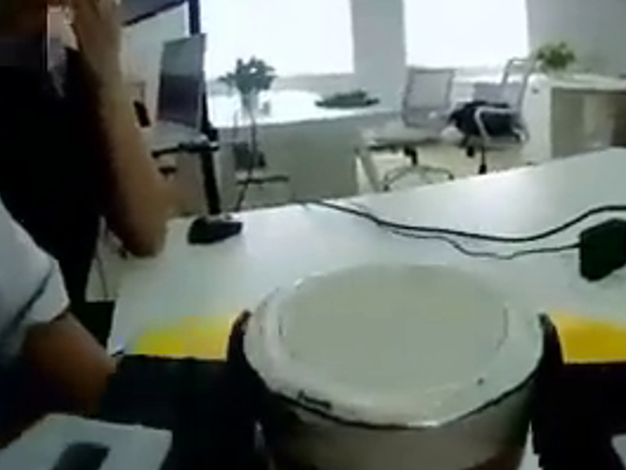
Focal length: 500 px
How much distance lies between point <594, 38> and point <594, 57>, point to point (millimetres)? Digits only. 233
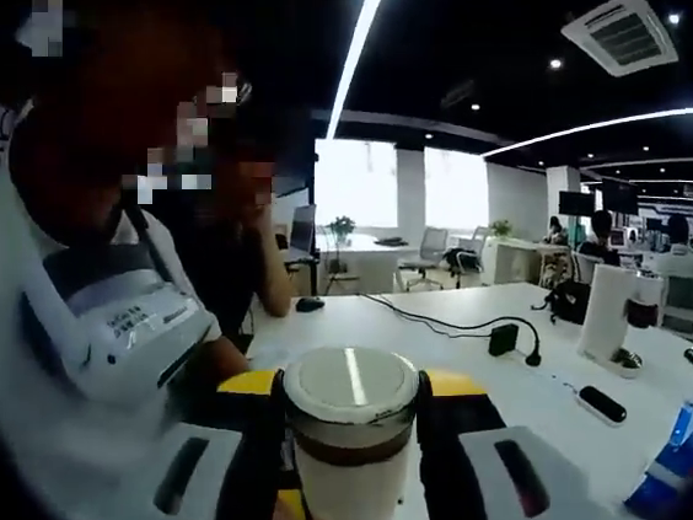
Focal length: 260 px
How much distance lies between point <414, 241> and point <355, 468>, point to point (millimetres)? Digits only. 5249
